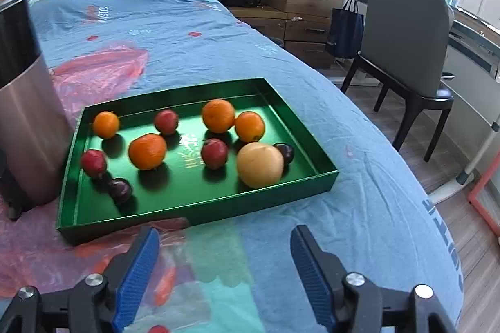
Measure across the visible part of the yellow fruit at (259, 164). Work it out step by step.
Physical span ≈ 5.1 cm
Edges: (235, 167), (283, 162)
Apparent span = √((283 - 235)² + (167 - 162)²) = 48 px
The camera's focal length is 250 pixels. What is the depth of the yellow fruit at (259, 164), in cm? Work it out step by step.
Distance from the camera = focal length · physical span / apparent span = 250 · 5.1 / 48 = 26.6 cm
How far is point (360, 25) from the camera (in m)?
1.291
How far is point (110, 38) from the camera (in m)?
0.681
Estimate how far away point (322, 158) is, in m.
0.280
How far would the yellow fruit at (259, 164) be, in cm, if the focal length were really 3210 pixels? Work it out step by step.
Distance from the camera = focal length · physical span / apparent span = 3210 · 5.1 / 48 = 341.1 cm
